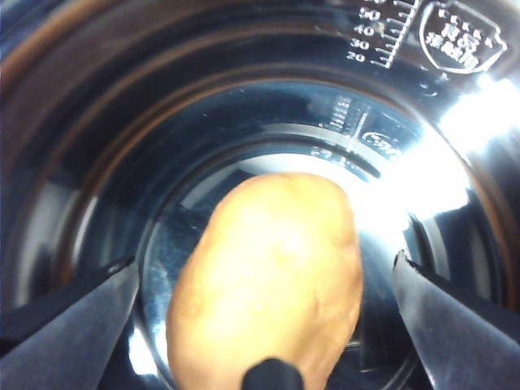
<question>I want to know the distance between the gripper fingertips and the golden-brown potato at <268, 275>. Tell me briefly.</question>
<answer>About 34 mm.</answer>
